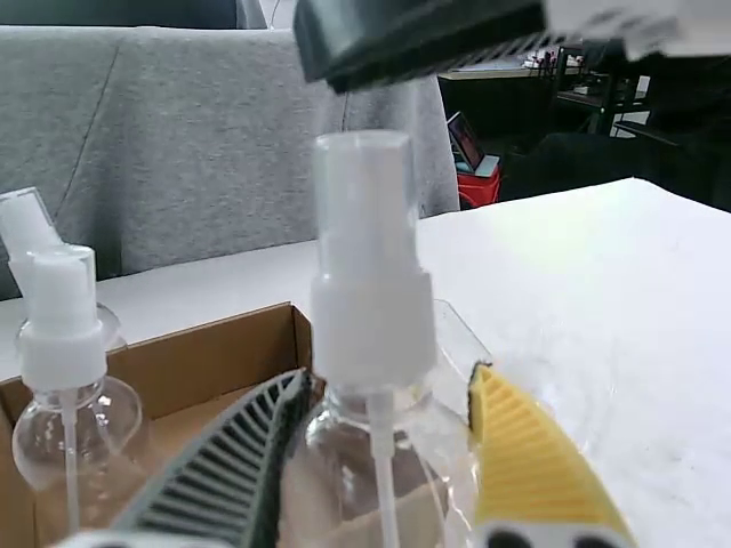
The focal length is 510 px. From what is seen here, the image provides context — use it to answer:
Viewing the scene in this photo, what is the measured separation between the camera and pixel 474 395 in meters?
0.113

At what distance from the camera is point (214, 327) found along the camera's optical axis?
0.966 feet

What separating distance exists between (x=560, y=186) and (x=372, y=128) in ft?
4.295

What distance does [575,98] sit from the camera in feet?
5.643

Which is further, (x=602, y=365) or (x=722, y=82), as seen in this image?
(x=722, y=82)

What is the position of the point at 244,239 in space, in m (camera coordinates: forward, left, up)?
(0.474, 0.112, 0.034)

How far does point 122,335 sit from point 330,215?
328 millimetres

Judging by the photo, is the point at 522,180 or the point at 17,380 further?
the point at 522,180

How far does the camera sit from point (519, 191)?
5.779 ft

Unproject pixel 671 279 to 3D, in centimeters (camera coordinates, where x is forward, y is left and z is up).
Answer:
(43.9, -25.8, -0.3)

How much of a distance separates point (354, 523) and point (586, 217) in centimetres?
52.3

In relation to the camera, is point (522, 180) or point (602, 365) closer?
point (602, 365)

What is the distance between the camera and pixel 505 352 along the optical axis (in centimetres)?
35.0

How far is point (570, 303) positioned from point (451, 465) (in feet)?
1.110

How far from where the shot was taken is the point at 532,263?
1.512 ft

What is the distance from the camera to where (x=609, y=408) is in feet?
1.000

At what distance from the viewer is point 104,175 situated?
16.15 inches

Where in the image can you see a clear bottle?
(371, 458)
